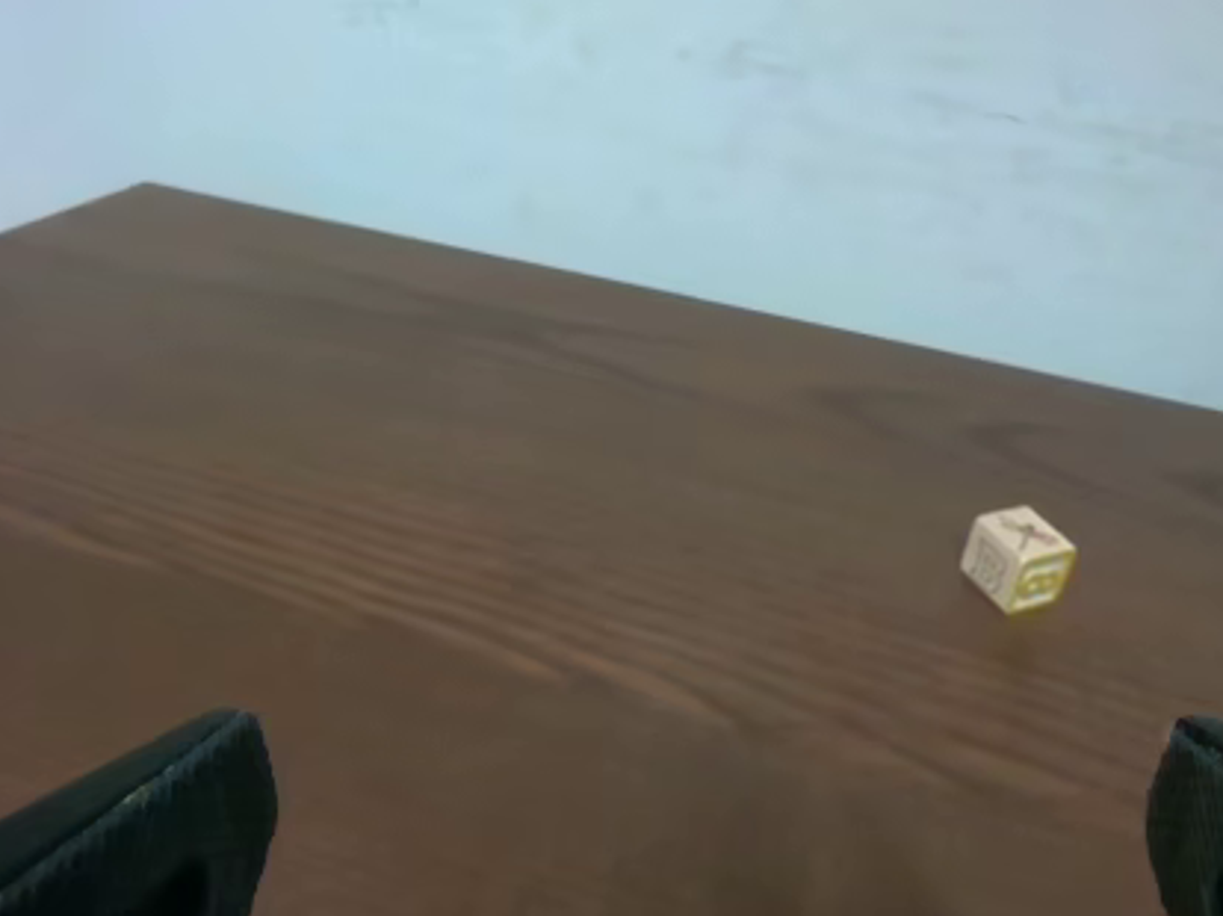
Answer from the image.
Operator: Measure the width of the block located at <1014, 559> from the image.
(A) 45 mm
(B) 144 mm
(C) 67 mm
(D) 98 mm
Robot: (A)
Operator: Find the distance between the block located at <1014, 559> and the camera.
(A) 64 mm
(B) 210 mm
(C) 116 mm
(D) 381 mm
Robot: (D)
